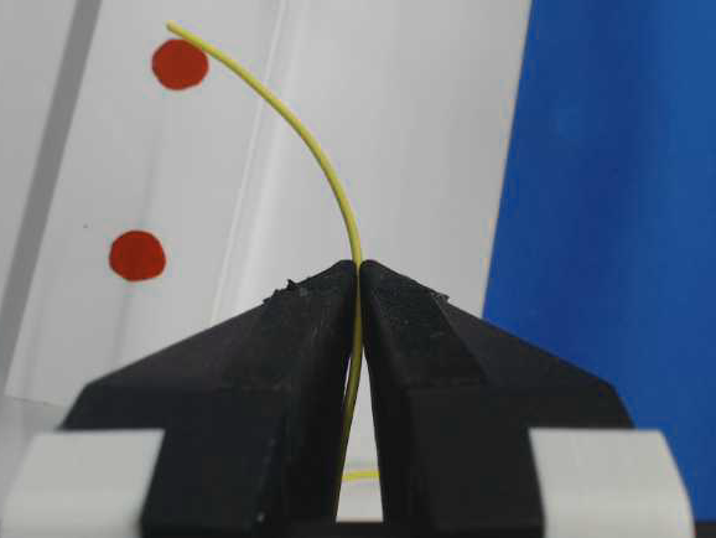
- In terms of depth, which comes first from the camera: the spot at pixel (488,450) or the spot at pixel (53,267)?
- the spot at pixel (488,450)
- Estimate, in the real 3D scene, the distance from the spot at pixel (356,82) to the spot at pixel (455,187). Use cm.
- 4.9 cm
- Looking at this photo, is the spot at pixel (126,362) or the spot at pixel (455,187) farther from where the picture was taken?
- the spot at pixel (455,187)
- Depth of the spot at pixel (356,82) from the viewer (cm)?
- 26.7 cm
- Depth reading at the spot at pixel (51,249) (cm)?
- 23.4 cm
